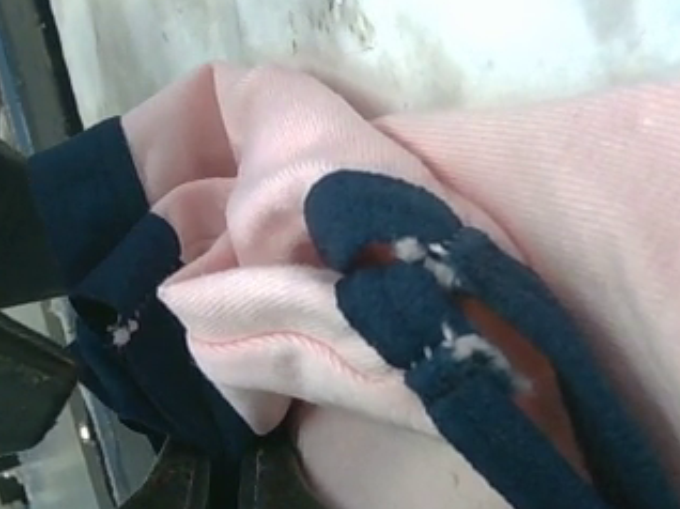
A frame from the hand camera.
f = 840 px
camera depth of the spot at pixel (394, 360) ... 66 mm
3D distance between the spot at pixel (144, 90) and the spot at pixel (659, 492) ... 139 mm
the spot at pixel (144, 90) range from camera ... 174 mm
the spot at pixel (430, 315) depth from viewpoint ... 64 mm
